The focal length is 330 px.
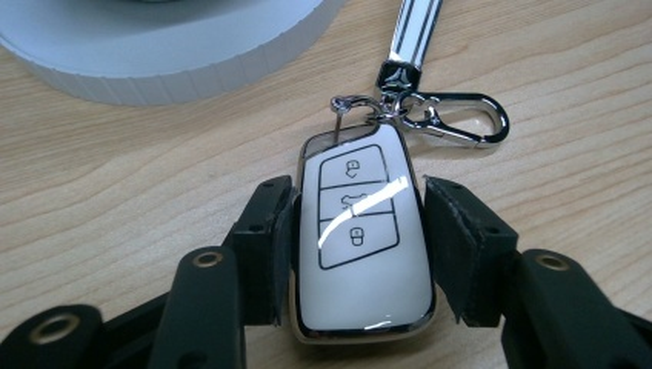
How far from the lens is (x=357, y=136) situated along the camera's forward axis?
0.342 feet

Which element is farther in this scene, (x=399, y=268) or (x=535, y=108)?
(x=535, y=108)

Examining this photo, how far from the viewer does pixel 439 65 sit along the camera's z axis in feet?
0.472

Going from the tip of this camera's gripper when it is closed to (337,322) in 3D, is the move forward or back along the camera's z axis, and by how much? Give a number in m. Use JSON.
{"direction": "back", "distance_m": 0.037}

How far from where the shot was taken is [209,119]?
13.2cm

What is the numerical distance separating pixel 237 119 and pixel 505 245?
0.341ft

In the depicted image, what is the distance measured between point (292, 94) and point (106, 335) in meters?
0.105

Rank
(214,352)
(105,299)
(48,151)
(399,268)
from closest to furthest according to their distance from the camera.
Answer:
(214,352) < (399,268) < (105,299) < (48,151)

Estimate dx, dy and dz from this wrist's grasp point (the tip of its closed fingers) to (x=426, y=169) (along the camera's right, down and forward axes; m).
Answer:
(0.027, -0.013, 0.009)

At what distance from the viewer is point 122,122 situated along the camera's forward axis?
0.132 metres

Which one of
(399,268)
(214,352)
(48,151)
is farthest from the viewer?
(48,151)

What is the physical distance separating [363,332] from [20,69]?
17.8 cm

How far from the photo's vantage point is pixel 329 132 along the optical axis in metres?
0.111

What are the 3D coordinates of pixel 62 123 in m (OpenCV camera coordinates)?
(-0.105, -0.024, 0.132)

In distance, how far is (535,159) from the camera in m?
0.124

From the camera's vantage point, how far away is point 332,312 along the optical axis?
0.078 metres

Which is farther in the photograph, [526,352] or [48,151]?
[48,151]

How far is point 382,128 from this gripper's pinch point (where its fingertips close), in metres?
0.028

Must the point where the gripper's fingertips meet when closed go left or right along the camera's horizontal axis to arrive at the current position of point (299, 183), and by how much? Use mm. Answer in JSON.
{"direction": "left", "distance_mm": 18}

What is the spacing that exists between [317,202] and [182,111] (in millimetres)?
77

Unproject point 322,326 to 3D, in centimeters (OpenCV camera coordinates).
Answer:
(-0.1, 3.3, 7.7)

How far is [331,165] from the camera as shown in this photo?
0.101 m

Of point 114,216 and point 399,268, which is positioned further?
point 114,216

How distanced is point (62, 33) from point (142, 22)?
32 mm

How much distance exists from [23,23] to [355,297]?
0.173 meters

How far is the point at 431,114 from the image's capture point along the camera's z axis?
11.5 cm

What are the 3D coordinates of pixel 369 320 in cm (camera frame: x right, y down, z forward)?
(1.0, 3.1, 7.6)
